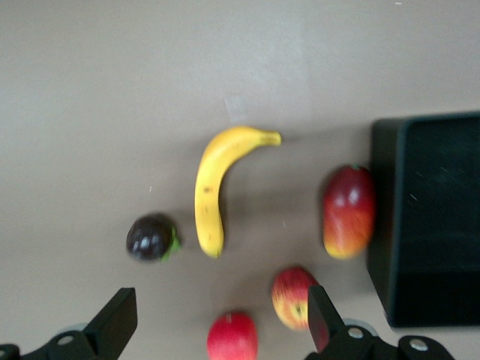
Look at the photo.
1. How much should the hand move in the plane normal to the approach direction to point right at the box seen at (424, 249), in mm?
right: 264 mm, then down: 51 mm
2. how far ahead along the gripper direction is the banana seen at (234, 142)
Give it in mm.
~186 mm
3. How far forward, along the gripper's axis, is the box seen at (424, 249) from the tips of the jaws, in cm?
~23.6 cm
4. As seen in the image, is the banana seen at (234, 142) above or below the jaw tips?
above
